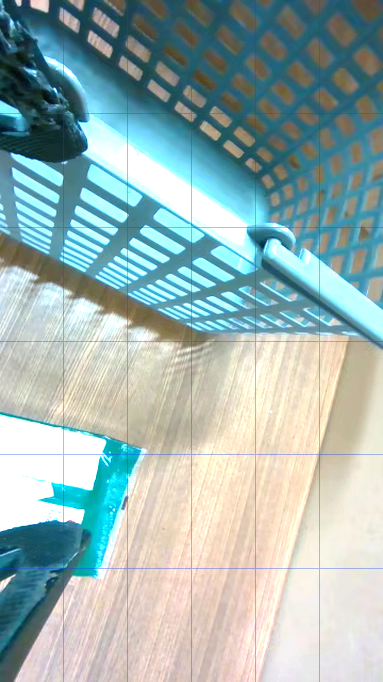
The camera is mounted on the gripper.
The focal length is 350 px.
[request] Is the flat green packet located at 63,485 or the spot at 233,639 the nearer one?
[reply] flat green packet located at 63,485
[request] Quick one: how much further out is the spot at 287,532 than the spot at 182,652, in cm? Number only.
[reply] 8.3
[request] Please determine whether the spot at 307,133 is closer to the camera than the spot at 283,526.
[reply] yes
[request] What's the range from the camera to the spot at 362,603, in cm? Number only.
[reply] 39.0
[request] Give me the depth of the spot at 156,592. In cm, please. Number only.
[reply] 39.0
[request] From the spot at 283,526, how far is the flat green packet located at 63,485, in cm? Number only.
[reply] 31.2
